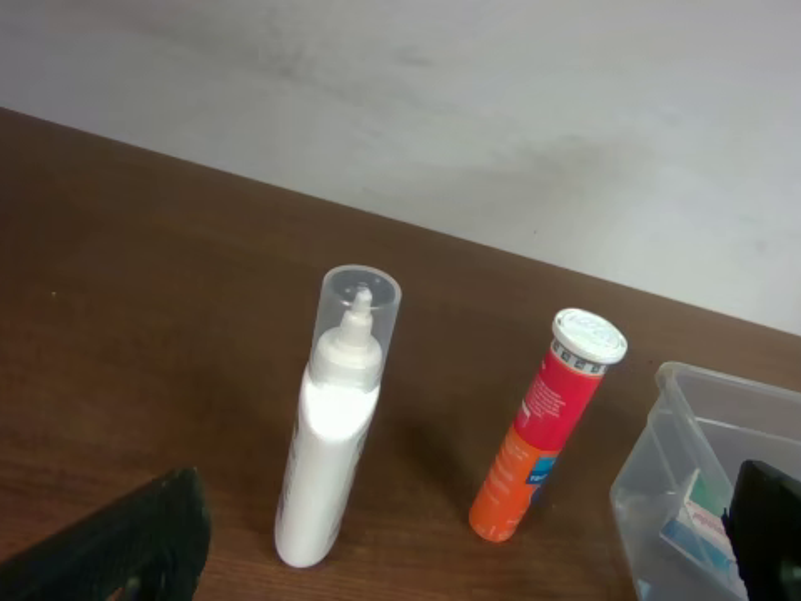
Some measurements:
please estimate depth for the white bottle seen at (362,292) 0.200 metres
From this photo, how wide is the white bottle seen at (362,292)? 0.026 metres
